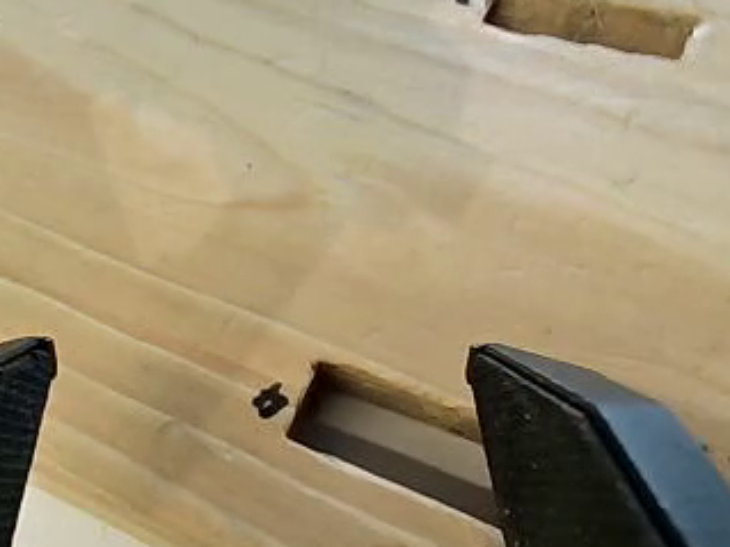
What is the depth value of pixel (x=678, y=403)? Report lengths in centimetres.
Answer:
10.8
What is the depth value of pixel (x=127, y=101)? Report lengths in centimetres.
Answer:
14.0
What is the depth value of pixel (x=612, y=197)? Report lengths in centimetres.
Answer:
12.6
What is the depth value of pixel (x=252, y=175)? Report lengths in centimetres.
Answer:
13.0
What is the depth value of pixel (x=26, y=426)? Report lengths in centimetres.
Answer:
8.4
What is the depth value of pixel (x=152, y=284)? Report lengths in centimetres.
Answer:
11.9
